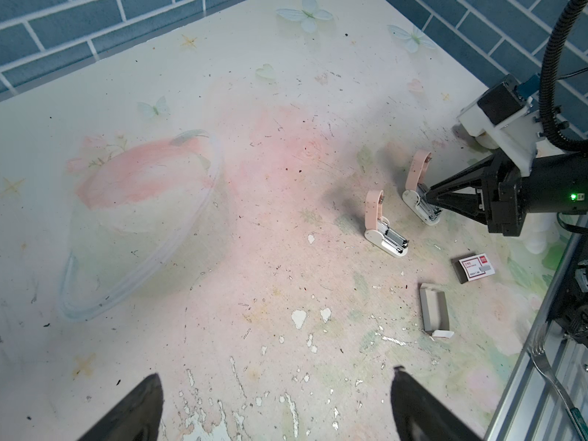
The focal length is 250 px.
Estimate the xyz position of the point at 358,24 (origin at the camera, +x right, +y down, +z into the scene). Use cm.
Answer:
(13.0, -37.8, 56.2)

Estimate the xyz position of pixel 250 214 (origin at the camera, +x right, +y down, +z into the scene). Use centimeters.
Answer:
(-6.0, -0.6, 33.4)

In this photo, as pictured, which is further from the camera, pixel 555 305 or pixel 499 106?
pixel 555 305

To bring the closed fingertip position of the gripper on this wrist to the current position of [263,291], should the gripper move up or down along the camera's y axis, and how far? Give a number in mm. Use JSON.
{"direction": "down", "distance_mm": 25}

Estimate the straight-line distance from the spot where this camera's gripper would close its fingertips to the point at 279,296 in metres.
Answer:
0.215

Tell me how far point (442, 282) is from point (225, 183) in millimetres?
337

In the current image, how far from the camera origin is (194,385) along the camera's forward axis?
0.243m

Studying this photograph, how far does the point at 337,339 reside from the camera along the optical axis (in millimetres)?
299

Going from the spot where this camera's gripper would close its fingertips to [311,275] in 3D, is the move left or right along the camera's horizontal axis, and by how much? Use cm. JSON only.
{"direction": "right", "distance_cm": 2.9}

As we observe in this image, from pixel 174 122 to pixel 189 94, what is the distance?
5.8 cm

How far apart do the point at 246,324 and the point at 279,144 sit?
0.249m

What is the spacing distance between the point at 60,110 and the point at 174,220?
0.718ft

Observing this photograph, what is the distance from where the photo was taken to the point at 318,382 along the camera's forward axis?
0.901 ft

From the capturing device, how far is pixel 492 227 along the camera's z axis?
0.309 metres

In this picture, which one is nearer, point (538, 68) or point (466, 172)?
point (466, 172)

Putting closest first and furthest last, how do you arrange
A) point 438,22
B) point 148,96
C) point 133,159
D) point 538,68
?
point 133,159 < point 148,96 < point 538,68 < point 438,22

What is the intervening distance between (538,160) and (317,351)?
0.308 m

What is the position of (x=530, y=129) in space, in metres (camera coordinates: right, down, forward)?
(0.234, -0.083, 0.275)

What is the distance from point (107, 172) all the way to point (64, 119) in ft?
0.327

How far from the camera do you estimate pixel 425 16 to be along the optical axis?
2.119 ft

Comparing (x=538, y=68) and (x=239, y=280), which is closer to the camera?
(x=239, y=280)

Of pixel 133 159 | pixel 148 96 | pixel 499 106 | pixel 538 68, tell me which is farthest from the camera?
pixel 538 68

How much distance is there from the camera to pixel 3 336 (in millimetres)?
217

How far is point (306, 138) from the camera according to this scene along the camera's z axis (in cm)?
40.9

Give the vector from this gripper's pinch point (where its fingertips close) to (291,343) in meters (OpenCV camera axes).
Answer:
(0.005, 0.078, 0.194)

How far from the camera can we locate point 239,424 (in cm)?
24.0

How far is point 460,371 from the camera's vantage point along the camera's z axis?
32.3 centimetres
